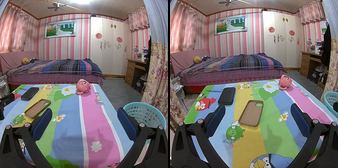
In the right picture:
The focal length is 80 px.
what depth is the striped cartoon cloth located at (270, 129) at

It's about 24.0 centimetres away.

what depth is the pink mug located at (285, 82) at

It's about 46.8 centimetres away.

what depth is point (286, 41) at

It's about 226.8 centimetres away.

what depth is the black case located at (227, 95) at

It's about 41.8 centimetres away.

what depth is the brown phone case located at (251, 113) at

It's about 31.5 centimetres away.

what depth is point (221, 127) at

It's about 24.7 centimetres away.

